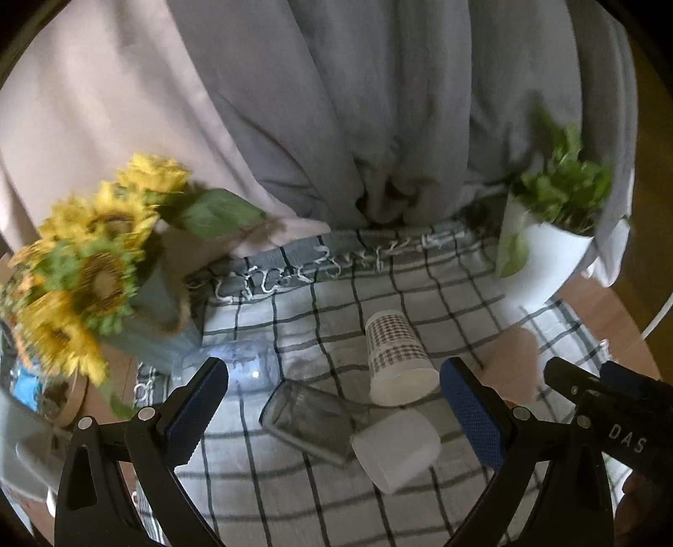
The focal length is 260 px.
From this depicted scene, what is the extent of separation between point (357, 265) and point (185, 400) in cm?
35.4

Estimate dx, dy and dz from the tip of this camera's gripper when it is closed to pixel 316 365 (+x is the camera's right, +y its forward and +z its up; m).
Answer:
(-0.021, 0.179, -0.063)

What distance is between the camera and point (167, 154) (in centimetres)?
23.6

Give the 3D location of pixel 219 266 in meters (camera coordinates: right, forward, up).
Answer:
(-0.187, 0.393, 0.031)

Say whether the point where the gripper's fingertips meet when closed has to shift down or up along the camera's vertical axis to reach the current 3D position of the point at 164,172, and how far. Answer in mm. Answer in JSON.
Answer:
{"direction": "up", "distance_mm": 146}

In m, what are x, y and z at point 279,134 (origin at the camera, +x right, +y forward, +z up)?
(-0.067, 0.273, 0.186)

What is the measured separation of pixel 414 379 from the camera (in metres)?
0.231

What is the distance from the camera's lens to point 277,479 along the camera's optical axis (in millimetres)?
213

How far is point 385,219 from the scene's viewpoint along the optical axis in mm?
415

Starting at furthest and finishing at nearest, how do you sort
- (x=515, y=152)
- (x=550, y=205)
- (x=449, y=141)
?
(x=515, y=152)
(x=449, y=141)
(x=550, y=205)

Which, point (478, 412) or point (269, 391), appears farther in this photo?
point (269, 391)

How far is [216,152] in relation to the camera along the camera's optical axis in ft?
0.952

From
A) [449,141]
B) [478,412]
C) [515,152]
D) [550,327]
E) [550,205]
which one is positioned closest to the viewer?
[478,412]

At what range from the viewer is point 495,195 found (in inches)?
15.67

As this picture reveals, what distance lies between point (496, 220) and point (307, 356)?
0.390 metres

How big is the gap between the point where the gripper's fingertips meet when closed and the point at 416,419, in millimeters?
130

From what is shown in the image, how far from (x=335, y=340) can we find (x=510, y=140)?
1.365 ft

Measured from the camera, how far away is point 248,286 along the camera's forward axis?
1.296 ft

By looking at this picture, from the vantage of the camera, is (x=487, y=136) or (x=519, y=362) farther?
(x=487, y=136)

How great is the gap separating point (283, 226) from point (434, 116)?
292 mm

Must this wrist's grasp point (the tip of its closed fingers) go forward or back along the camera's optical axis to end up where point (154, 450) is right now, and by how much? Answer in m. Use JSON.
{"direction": "back", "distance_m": 0.083}

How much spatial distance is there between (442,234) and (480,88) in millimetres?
264

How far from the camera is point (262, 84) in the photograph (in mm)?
212

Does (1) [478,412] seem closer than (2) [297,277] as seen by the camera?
Yes

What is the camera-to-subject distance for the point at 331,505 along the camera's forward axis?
190mm

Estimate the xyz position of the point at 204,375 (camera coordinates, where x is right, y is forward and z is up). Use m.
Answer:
(-0.052, 0.090, -0.036)

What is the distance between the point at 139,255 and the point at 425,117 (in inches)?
12.91
